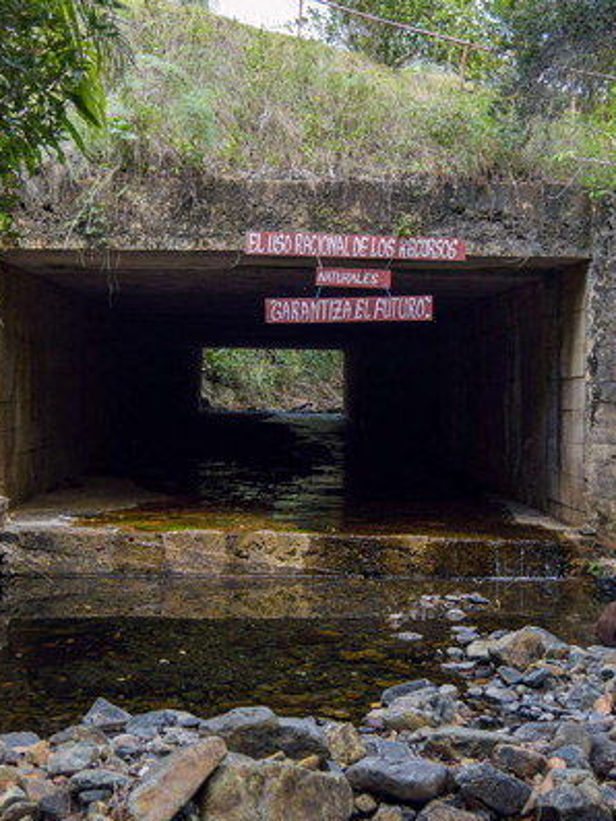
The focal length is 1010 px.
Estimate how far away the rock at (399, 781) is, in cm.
369.1
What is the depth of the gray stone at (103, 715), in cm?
450.0
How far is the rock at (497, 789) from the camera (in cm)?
367.6
